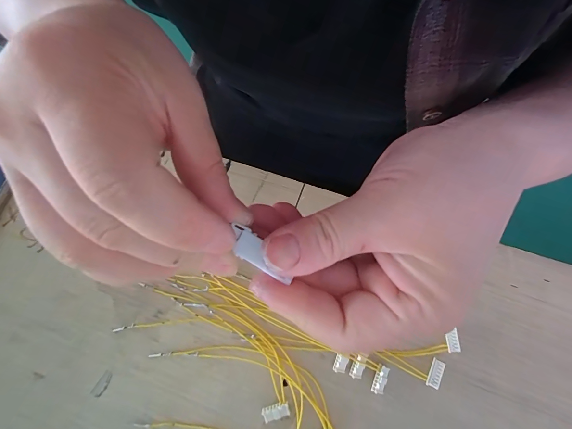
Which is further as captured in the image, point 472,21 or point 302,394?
point 302,394

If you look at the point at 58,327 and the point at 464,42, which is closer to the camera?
the point at 464,42

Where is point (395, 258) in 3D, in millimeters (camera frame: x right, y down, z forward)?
(41, 16, 114)

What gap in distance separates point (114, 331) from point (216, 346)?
85 millimetres

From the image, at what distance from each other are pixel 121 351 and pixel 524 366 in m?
0.322

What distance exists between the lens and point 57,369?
25.7 cm

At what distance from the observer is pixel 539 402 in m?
0.232

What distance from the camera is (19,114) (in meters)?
0.081

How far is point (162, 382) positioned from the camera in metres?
0.249

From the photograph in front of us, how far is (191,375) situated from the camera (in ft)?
0.813

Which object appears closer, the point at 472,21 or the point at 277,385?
the point at 472,21

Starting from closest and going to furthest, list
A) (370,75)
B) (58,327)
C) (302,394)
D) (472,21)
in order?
1. (472,21)
2. (370,75)
3. (302,394)
4. (58,327)

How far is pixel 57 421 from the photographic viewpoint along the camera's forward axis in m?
0.248

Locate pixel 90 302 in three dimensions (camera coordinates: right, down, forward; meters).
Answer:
(-0.162, 0.072, 0.266)

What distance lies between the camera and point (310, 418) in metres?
0.232

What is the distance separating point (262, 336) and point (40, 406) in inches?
7.08

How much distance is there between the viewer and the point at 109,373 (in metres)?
0.253

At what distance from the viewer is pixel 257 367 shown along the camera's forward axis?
0.243 meters

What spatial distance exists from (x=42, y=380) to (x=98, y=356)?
0.152 feet

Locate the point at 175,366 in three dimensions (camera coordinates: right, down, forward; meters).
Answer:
(-0.085, 0.118, 0.250)

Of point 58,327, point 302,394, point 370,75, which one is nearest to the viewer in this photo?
point 370,75

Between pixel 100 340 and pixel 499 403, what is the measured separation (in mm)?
317

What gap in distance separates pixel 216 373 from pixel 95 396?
3.74 inches
